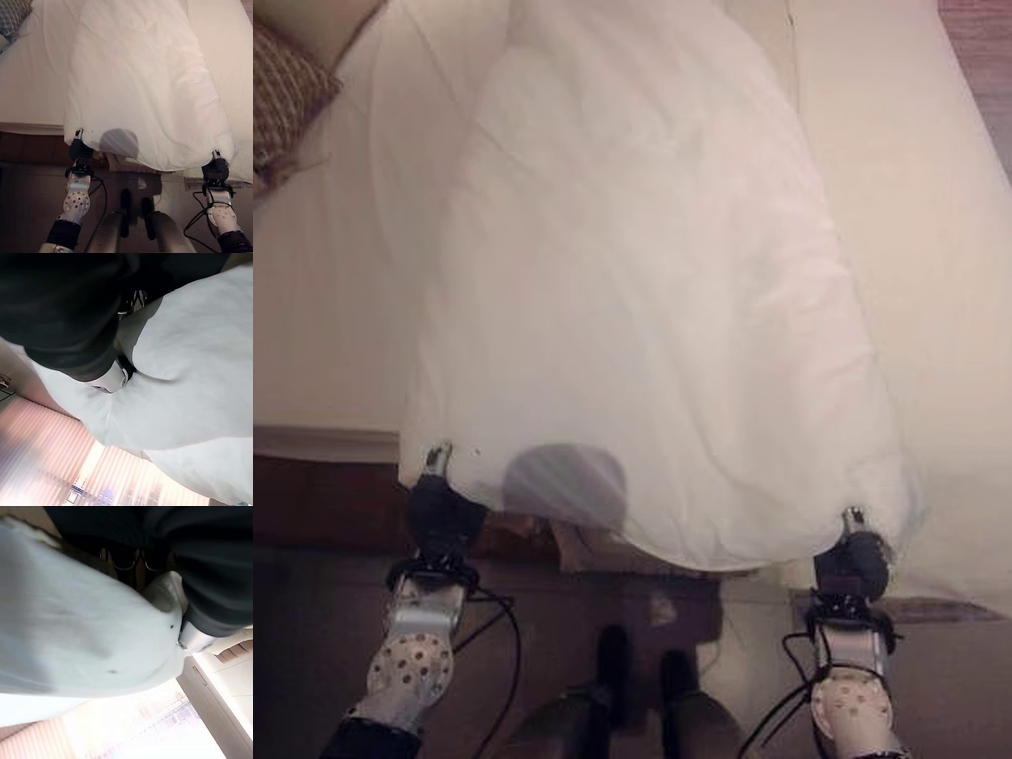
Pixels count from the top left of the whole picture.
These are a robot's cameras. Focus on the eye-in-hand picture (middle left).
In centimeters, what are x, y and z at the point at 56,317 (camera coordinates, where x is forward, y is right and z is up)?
(9.8, -4.0, 3.6)

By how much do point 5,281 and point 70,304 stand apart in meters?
0.045

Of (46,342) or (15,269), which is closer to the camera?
(15,269)

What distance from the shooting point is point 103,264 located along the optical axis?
0.105 metres

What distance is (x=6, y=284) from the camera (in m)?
0.106

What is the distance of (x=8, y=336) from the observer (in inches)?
4.31

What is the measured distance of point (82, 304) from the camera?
10.2 centimetres

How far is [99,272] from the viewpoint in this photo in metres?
0.105

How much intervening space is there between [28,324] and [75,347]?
0.095 feet

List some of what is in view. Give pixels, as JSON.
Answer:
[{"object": "duvet", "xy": [222, 369]}]

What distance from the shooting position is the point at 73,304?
3.96 inches

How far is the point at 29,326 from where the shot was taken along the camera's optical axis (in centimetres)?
10.2

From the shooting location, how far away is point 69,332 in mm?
102

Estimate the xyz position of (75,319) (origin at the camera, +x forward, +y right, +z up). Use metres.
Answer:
(0.101, -0.030, 0.036)

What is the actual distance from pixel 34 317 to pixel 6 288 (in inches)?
1.16
